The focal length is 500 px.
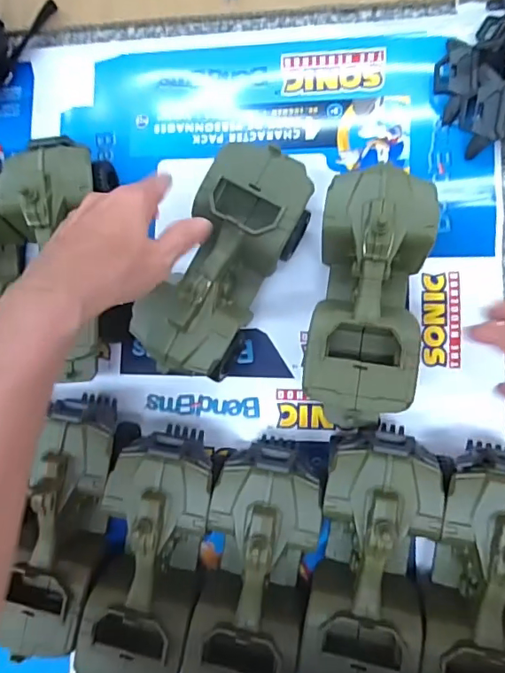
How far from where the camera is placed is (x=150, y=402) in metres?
0.43

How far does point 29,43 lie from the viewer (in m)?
0.47

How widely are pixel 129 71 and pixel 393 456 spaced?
1.337 feet

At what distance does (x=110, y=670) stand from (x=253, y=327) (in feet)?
0.90

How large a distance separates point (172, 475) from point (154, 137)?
29.8cm

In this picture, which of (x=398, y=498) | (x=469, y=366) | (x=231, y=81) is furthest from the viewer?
(x=231, y=81)

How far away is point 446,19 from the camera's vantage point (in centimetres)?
41.7

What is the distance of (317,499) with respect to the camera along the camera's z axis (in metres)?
0.35

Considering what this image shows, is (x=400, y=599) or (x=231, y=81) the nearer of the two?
(x=400, y=599)

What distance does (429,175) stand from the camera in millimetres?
415

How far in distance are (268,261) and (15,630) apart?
324 mm

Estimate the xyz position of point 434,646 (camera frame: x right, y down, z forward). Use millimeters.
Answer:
(123, 209, 335)

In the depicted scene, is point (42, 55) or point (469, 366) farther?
point (42, 55)

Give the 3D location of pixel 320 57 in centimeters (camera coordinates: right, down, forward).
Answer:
(5.9, -24.4, 43.4)

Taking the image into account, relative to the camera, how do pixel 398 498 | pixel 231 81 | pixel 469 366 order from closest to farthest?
pixel 398 498 < pixel 469 366 < pixel 231 81

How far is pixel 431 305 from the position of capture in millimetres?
406

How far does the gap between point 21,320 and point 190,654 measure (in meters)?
0.27

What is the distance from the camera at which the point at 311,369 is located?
35.1cm

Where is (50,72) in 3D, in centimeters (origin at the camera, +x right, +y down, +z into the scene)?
(-19.1, -25.0, 47.0)

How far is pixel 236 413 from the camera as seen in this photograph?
0.42 meters

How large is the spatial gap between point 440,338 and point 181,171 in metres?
0.27

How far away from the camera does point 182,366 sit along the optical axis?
367 millimetres

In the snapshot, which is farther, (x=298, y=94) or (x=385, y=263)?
(x=298, y=94)
